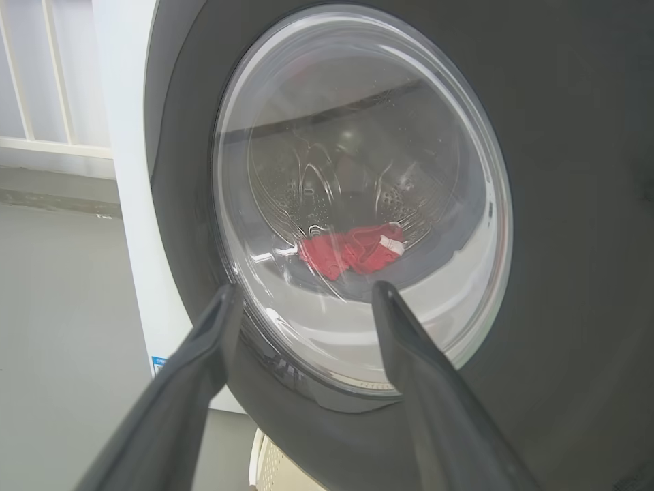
what is distance of the white railing near 13,69 to the camera
Options: 110.0 cm | 190.5 cm
110.0 cm

what is distance of point 45,196 to the camera
Options: 122.6 cm | 82.0 cm
122.6 cm

what is distance of point 44,39 to the camera
Options: 185.1 cm | 64.0 cm | 314.9 cm | 108.9 cm
108.9 cm

what is distance of point 26,161 to the camera
Options: 133.5 cm | 230.4 cm
133.5 cm

what is distance of point 65,305 to the camera
Options: 82.6 cm | 39.9 cm
82.6 cm

what is distance of point 101,359 to the camera
Options: 69.7 cm | 35.5 cm
69.7 cm

Please give distance of point 44,39 from the white railing near 13,69.
Options: 8.7 cm | 16.2 cm
16.2 cm

